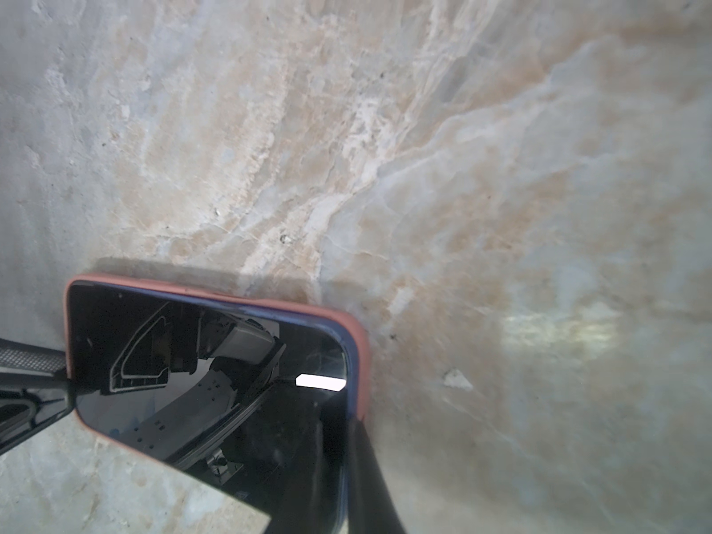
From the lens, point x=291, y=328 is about 0.104 metres away.
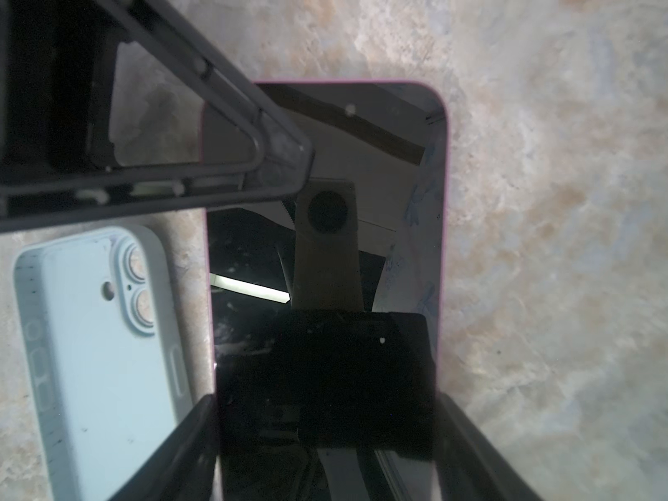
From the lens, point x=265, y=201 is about 0.081 metres away.
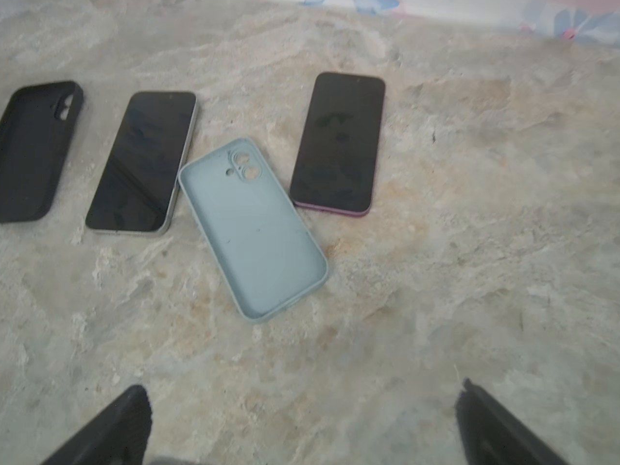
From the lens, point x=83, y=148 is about 0.314 metres away.
